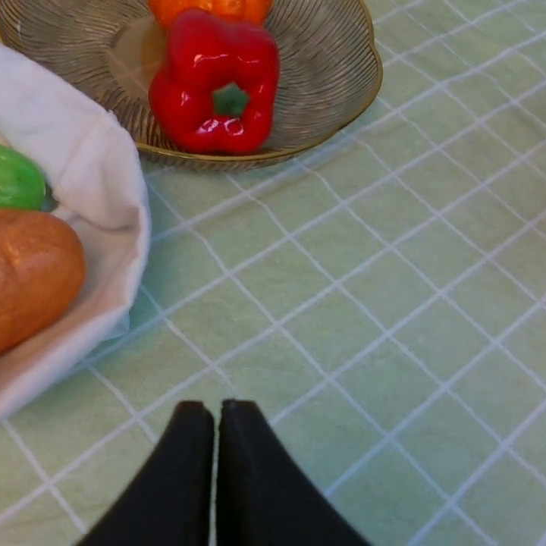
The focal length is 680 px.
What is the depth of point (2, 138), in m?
0.351
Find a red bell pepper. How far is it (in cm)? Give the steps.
Pixel: (217, 80)
Endpoints: (159, 70), (273, 102)
Span in the image = √((273 - 159)² + (102 - 70)²) = 118 px
Real span ≈ 6.9 cm
Distance from the camera = focal length × real span / span in the image = 680 × 6.9 / 118 = 39.8 cm
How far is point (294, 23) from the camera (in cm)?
52.1
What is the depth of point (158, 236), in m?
0.391
